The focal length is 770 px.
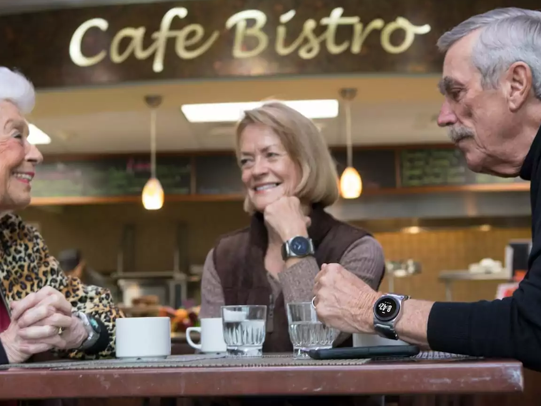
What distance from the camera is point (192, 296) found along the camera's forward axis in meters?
9.00

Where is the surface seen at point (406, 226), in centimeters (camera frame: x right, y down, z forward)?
(140, 24, 789)

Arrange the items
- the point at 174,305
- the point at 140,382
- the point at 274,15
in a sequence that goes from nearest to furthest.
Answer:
1. the point at 140,382
2. the point at 274,15
3. the point at 174,305

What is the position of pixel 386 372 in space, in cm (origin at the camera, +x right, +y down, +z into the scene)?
(16, 24, 109)

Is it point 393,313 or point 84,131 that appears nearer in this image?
point 393,313

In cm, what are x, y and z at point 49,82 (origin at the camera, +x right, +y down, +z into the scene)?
(-138, -75, 481)

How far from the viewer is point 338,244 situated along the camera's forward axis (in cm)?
223

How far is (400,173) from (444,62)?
19.6ft

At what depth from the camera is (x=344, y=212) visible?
774cm

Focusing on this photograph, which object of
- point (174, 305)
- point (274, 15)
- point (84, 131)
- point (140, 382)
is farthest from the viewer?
point (174, 305)

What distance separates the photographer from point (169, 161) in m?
7.68

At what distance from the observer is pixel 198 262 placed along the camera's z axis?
9.19m

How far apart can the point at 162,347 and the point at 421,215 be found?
20.2 feet

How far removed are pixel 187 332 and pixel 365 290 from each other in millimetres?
566

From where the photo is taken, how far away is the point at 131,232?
9.35 meters

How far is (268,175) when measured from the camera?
2413 mm

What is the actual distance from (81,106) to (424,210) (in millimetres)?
3633

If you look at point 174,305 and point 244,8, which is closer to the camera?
point 244,8

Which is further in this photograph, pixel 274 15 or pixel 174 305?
pixel 174 305

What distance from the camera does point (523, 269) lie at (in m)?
5.11

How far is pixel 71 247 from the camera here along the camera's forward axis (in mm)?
9381

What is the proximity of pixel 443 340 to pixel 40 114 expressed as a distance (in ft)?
16.3

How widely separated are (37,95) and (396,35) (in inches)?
91.8
